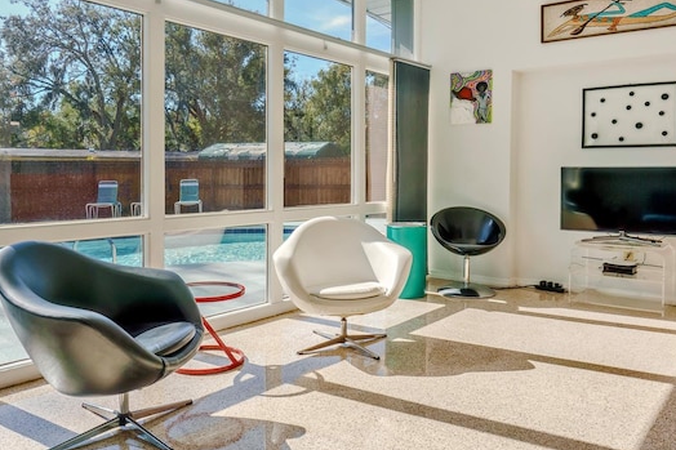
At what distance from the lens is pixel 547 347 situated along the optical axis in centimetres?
404

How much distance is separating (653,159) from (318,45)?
10.9 ft

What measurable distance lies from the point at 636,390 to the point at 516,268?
3150 mm

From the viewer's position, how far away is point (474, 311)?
16.7 ft

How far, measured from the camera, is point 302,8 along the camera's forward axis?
5.08 metres

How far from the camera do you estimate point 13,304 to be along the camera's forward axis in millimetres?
2254

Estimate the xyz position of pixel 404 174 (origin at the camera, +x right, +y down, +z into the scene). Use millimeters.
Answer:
(707, -536, 6130)

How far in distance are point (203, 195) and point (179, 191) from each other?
205 millimetres

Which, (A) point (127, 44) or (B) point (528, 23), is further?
(B) point (528, 23)

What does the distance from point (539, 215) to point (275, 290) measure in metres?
3.03

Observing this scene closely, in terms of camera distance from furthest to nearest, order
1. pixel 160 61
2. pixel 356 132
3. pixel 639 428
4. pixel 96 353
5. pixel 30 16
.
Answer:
pixel 356 132 > pixel 160 61 > pixel 30 16 > pixel 639 428 > pixel 96 353

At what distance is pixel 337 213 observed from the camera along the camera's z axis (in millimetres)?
5605

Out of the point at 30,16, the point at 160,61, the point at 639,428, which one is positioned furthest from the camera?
the point at 160,61

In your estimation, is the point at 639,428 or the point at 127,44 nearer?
the point at 639,428

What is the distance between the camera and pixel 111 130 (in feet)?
12.0

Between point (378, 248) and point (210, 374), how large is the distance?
149 centimetres

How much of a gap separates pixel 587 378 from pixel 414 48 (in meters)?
4.39

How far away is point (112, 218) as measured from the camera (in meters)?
3.66

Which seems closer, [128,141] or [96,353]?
[96,353]

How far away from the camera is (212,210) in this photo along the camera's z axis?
4340 mm

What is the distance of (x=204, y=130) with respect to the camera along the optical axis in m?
4.24

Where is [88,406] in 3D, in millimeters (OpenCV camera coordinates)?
(-1253, 913, 2909)

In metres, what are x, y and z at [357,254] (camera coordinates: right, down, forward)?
(0.15, 0.22, 4.29)
